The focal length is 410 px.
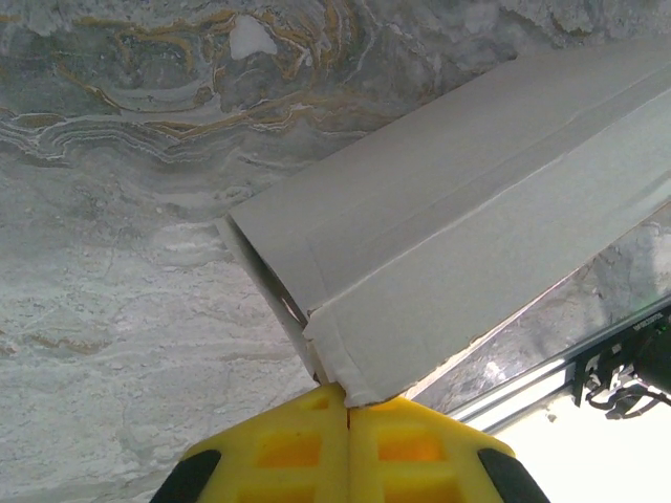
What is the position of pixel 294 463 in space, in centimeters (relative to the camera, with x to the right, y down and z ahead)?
(-0.7, 3.4, 6.6)

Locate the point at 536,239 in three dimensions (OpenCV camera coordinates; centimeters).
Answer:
(4.9, -0.3, 10.3)

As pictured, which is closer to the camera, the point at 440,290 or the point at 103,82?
the point at 440,290

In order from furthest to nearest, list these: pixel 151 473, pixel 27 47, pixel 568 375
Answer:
pixel 568 375 > pixel 151 473 > pixel 27 47

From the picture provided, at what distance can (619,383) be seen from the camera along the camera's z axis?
0.45 meters

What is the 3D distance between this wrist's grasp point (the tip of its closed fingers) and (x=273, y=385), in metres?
0.18

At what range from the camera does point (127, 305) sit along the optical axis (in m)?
0.20

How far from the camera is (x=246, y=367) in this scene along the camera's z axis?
245mm

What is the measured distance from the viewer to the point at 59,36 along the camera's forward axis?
0.16 meters

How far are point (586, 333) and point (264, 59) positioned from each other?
0.38 m

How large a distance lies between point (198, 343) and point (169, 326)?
0.064 feet

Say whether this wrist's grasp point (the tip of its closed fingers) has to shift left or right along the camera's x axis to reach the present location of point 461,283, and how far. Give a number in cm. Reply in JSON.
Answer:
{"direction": "right", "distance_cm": 2.7}

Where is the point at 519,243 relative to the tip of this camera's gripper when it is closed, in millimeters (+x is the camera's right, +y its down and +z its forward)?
(43, -37, 9)

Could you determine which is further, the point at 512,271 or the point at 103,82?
the point at 103,82

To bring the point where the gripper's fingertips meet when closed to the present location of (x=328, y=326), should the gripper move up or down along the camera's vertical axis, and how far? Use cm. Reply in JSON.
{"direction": "up", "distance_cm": 1.9}

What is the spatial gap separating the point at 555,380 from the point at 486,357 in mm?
112

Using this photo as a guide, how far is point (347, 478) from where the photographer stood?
56 mm

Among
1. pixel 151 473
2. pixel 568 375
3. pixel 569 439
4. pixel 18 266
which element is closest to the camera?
pixel 18 266

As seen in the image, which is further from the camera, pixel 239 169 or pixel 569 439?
pixel 569 439

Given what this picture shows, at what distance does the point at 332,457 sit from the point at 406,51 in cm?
21.3

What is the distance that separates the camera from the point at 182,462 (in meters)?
0.06

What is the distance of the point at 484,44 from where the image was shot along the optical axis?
238mm

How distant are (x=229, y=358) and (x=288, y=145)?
12.6cm

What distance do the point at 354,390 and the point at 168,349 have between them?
17.0 cm

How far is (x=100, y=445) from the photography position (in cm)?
22.3

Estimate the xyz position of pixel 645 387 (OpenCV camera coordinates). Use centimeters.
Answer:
(35.3, 15.7, 47.2)

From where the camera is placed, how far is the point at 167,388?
22.8 centimetres
